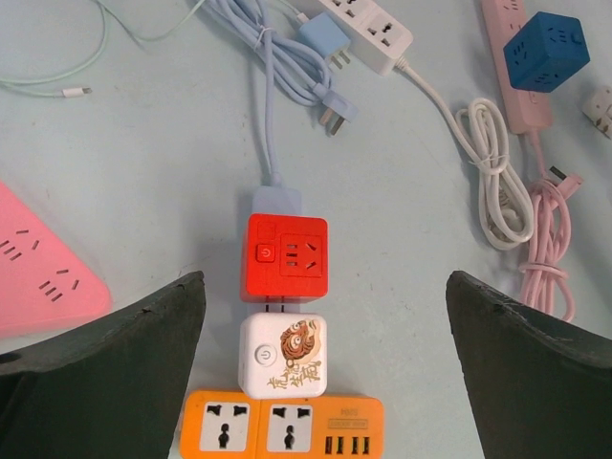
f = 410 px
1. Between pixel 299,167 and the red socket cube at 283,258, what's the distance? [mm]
144 millimetres
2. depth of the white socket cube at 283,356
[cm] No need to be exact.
28 centimetres
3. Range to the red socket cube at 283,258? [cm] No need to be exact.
30 centimetres
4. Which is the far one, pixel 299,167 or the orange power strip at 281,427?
pixel 299,167
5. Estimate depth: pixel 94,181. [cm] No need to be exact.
37 centimetres
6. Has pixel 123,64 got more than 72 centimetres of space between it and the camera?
nope
